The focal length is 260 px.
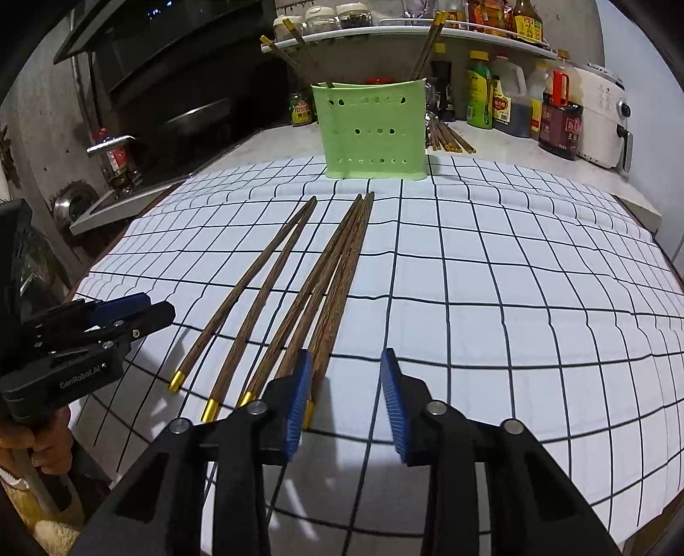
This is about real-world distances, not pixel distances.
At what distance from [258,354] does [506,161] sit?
48.7 cm

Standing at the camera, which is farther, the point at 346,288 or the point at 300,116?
the point at 300,116

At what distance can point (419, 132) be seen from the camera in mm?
268

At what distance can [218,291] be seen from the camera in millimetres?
204

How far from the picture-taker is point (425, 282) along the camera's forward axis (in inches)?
7.24

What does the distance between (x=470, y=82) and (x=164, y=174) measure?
35.39 inches

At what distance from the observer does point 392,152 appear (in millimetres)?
293

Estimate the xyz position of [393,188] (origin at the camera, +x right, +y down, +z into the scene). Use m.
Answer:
(0.056, -0.120, 0.285)

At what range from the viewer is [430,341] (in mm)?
151

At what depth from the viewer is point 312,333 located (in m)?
0.166

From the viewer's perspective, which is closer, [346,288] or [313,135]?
[346,288]

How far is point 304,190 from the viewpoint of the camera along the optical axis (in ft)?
1.001

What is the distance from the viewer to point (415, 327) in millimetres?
159

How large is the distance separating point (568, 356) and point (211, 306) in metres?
0.267

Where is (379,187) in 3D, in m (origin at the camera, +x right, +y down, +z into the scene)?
(0.039, -0.121, 0.287)

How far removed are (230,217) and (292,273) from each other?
15.1 centimetres

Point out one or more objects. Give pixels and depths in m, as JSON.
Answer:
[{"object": "counter", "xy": [491, 147], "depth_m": 0.423}]

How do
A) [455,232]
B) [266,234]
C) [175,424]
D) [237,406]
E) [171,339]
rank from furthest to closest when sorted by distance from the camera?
[266,234] > [455,232] > [171,339] > [237,406] > [175,424]
